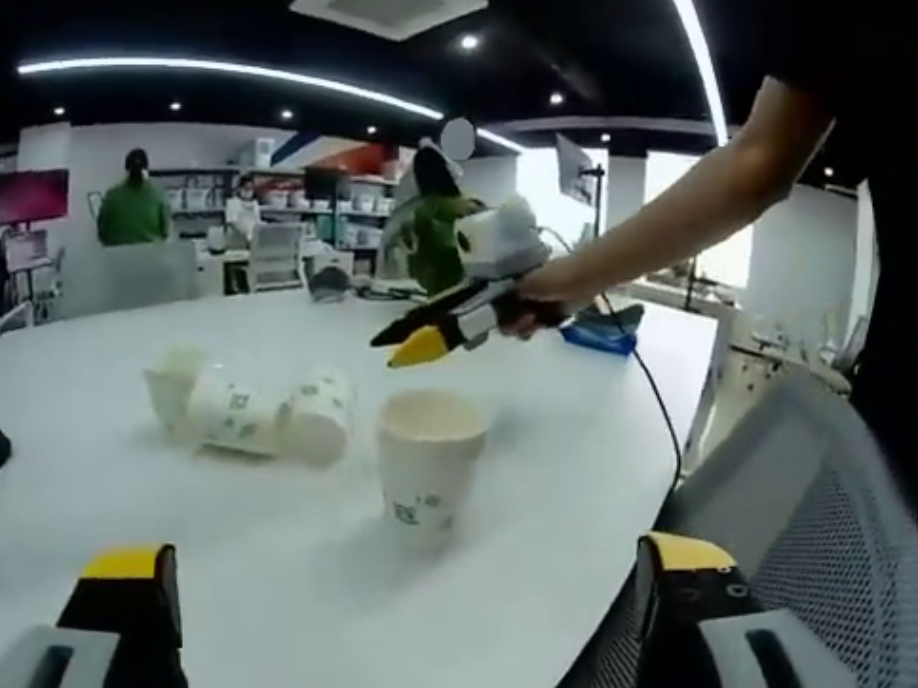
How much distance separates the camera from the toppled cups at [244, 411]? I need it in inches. 13.1
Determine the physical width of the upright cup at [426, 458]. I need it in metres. 0.060
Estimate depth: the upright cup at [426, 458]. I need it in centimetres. 22.4
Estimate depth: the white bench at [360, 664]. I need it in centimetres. 16.9
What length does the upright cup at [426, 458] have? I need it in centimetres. 9.3
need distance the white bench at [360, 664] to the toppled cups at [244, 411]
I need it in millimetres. 234
